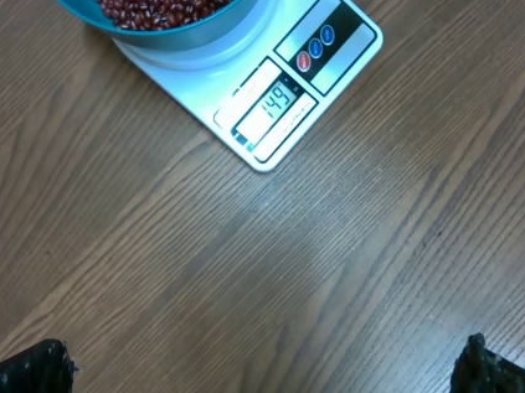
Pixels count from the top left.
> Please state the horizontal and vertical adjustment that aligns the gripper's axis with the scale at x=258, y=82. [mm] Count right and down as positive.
-7, -30
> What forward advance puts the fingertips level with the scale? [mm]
266
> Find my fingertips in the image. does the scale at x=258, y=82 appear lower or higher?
higher
